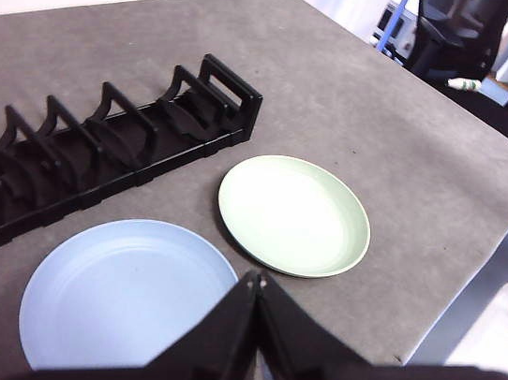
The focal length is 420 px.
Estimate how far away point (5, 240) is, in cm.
42.8
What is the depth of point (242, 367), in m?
0.100
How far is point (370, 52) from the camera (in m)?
0.987
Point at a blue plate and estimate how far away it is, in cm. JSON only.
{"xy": [116, 294], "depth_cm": 42.5}
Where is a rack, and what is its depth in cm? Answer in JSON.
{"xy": [198, 121], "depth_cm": 61.6}
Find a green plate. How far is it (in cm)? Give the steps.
Location: (296, 217)
Endpoints: (222, 181), (365, 252)
Apparent span = √((365 - 222)² + (252 - 181)²) = 160 px
True span ≈ 20.3 cm
Distance from the camera = focal length × true span / apparent span = 420 × 20.3 / 160 = 53.3 cm
